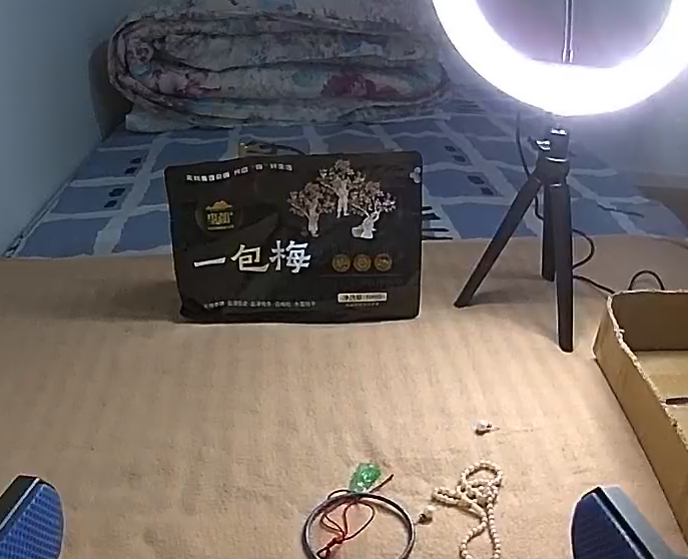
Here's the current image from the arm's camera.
[INFO] closer: the tan blanket at (129, 461) or the folded quilt at (277, 48): the tan blanket
[INFO] pixel (5, 285) or pixel (567, 404) in front: pixel (567, 404)
[INFO] the black printed bag at (297, 249) distance to camera: 584 mm
[INFO] estimated 3D distance, the tan blanket at (129, 461) to pixel (5, 285): 331 mm
[INFO] the black printed bag at (297, 249) / the folded quilt at (277, 48) distance: 756 mm
[INFO] pixel (300, 9) camera depth: 1137 mm
